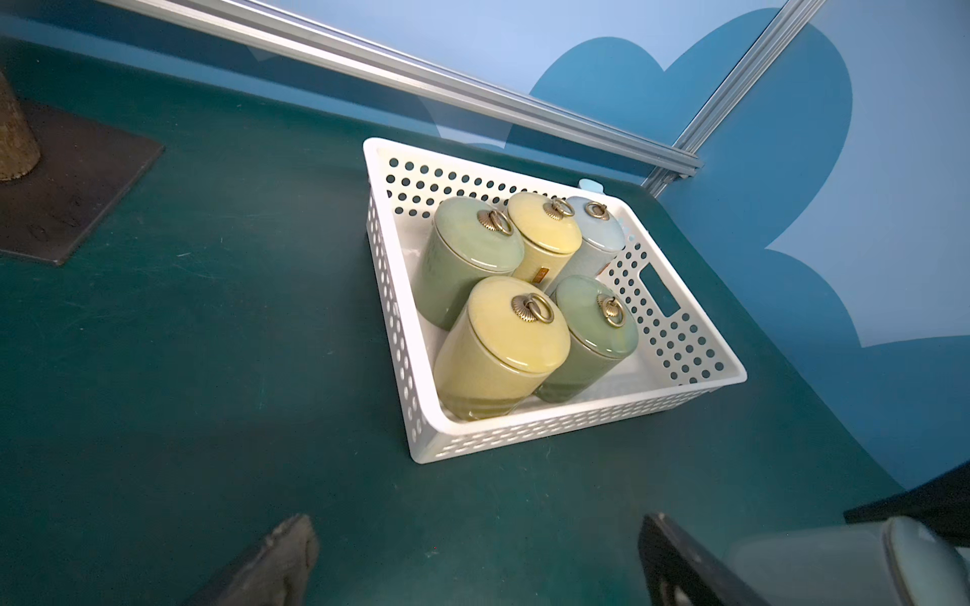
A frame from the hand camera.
- For the longest reach from an image edge to the white perforated basket seen at (682, 362), should the arm enter from the left or right edge?
- left
- To slide the white perforated basket seen at (682, 362) to the nearest side edge of the photo, which way should it move, left or right?
- right
